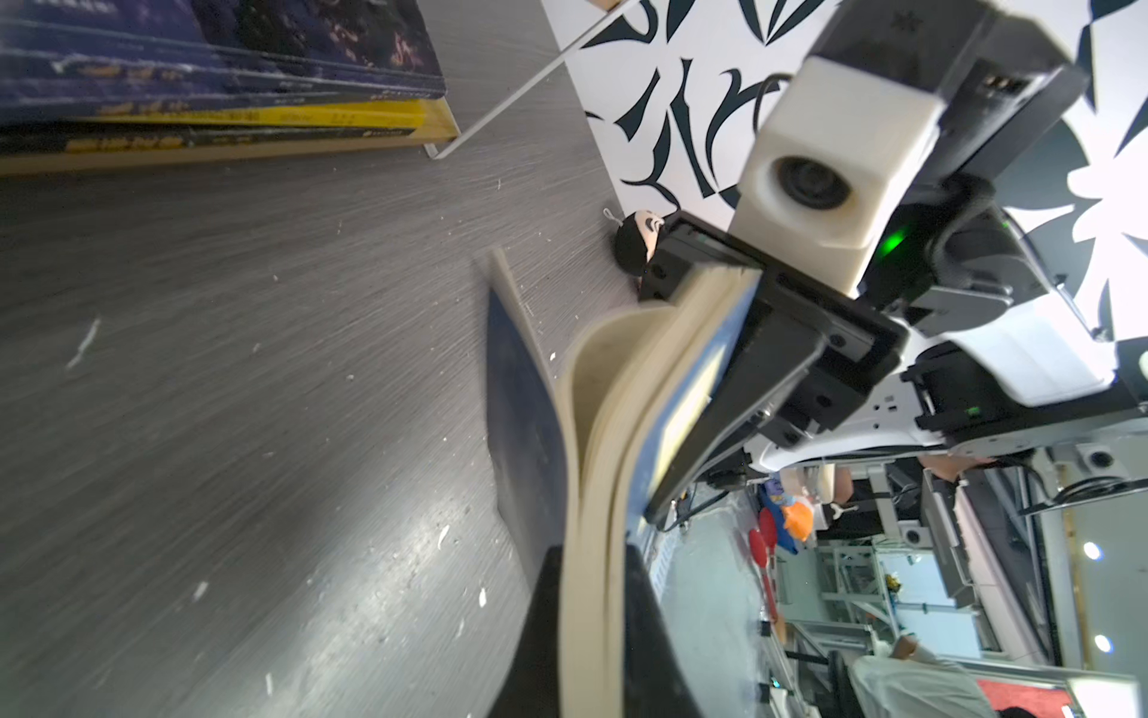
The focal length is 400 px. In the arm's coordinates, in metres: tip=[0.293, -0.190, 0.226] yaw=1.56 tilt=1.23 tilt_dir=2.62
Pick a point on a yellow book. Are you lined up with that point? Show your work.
Yellow book: pixel (384, 113)
Spot straight below the gripper: (250, 577)
Gap right in the image ≈ -0.033 m (measured in the arm's xy plane; from this camera angle, the point appears right of the landing spot)
Gap up in the image ≈ 0.251 m
Image right, in the arm's axes = (cos(yaw), sin(yaw)) = (cos(1.56), sin(1.56)) = (0.011, 1.000)
Image up, in the arm's axes = (-sin(yaw), cos(yaw)) = (-1.000, 0.011)
Move = gap right * image right + gap up * image up = -0.033 * (0.011, 1.000) + 0.251 * (-1.000, 0.011) = (-0.251, -0.030) m
New position = tip + move = (0.293, -0.190) + (-0.251, -0.030) = (0.042, -0.220) m
Distance to move = sqrt((-0.251)^2 + (-0.030)^2) = 0.253 m
Lined up (within 0.02 m)? 0.253 >= 0.02, so no
